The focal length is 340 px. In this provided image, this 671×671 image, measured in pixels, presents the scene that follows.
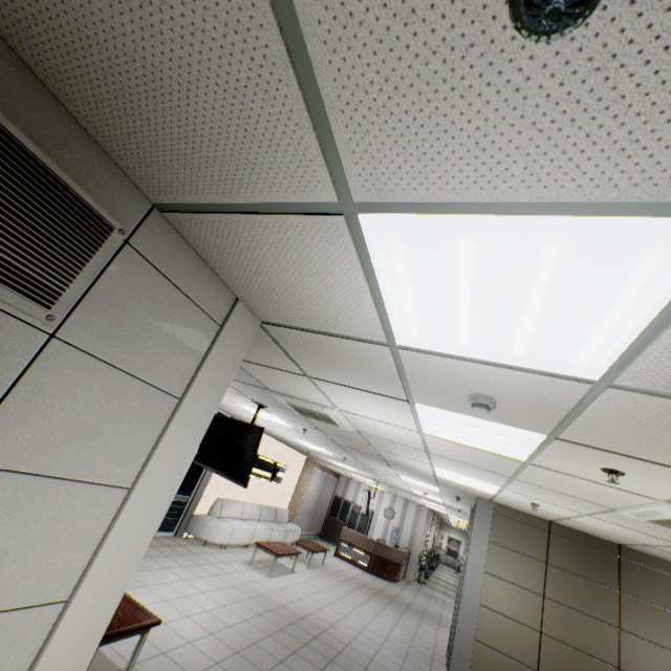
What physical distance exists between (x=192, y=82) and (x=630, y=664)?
27.5 feet

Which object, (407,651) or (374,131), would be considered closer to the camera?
(374,131)

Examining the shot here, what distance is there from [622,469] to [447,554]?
3491 centimetres

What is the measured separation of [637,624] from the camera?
514 centimetres

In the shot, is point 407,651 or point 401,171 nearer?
point 401,171

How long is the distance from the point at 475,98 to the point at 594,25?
0.21m

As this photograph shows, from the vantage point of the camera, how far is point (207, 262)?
186 cm

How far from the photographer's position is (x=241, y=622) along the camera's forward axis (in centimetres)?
568

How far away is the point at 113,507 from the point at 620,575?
7520 mm

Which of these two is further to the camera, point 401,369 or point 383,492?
point 383,492

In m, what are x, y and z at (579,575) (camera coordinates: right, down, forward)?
(4.07, 4.00, 5.60)

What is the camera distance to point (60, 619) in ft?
4.84

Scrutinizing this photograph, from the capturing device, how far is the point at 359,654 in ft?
20.3

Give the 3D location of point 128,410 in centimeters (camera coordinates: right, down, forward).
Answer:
(-100, 36, 162)

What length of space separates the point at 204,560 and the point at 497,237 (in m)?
9.53

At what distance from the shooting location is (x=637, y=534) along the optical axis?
4.35 metres

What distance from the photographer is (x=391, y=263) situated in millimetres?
1319

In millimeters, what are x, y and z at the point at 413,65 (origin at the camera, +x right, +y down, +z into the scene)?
(168, -579, 720)

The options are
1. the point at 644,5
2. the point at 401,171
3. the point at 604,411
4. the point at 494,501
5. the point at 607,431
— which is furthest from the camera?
the point at 494,501

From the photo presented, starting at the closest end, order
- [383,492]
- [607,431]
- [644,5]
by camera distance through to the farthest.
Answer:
[644,5] < [607,431] < [383,492]

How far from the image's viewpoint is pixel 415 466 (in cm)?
590

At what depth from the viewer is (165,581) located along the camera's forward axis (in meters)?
6.06

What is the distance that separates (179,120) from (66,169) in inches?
21.3
